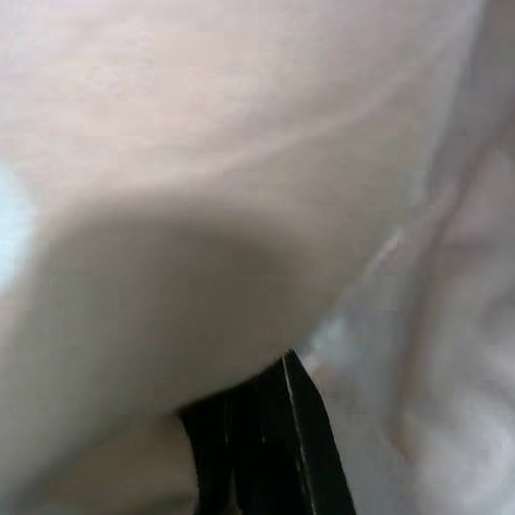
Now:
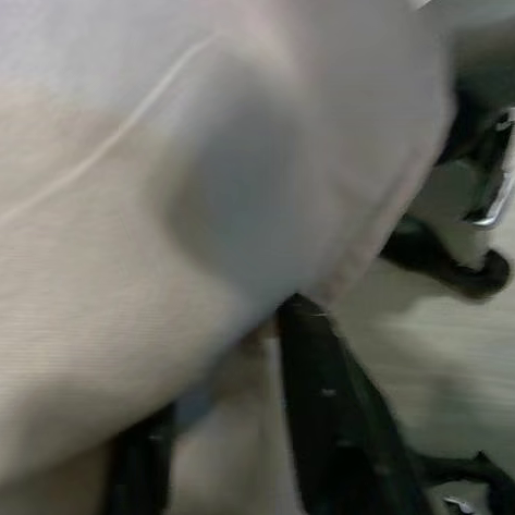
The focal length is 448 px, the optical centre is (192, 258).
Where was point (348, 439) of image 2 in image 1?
on the gripper
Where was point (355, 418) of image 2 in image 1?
on the gripper
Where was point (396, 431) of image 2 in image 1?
on the gripper
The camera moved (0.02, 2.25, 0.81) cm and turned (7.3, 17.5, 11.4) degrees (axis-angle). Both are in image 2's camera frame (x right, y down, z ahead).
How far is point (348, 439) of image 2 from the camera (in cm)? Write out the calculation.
Match in image 1: it moves with the camera, so can't triangulate
Depth by eye ~ 6.8 cm
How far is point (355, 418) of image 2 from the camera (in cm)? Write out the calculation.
Match in image 1: it moves with the camera, so can't triangulate
Depth by eye ~ 7.0 cm
